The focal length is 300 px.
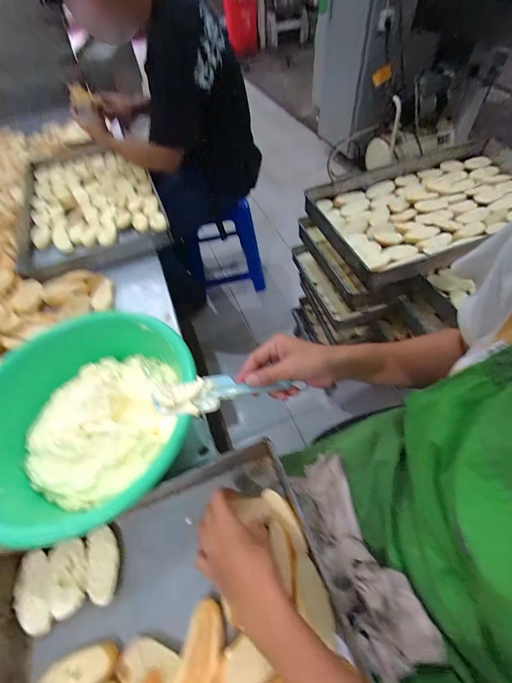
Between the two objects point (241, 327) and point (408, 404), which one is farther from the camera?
point (241, 327)

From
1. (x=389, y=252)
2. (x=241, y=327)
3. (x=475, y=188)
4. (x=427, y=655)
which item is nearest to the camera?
(x=427, y=655)

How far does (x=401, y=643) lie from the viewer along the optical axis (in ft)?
1.037

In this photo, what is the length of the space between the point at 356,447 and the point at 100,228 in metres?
0.855

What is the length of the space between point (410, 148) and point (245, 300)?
1437 millimetres

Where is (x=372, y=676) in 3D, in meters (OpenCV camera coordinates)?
(0.122, 0.350, 0.310)

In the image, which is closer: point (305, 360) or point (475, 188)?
point (305, 360)

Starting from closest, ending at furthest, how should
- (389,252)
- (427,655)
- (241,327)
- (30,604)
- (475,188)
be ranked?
(427,655), (30,604), (389,252), (475,188), (241,327)

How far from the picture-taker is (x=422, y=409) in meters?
0.308

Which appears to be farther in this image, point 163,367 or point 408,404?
point 163,367

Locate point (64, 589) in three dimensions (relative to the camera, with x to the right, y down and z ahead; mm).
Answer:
(-233, 302, 362)

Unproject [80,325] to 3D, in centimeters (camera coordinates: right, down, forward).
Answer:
(-27.7, -2.5, 46.9)

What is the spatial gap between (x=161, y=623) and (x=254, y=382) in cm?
29.7

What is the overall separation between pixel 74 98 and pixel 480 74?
7.265 feet

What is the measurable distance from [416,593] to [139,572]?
1.092 feet

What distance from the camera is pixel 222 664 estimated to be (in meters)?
0.303

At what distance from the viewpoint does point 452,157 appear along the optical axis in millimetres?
899

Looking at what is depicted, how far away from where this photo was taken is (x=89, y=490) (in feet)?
1.284

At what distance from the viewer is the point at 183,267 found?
4.623 ft

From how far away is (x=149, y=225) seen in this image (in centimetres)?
79.8

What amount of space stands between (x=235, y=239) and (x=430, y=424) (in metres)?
1.497

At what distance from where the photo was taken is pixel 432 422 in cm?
29.0

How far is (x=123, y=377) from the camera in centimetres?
47.4
